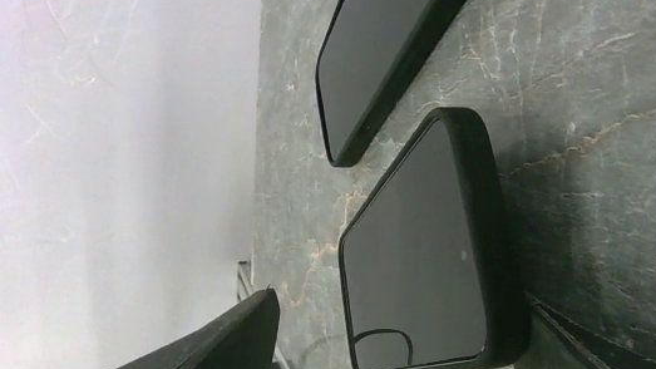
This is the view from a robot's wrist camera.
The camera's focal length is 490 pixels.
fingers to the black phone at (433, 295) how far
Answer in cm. The black phone at (433, 295) is 1.3cm away.
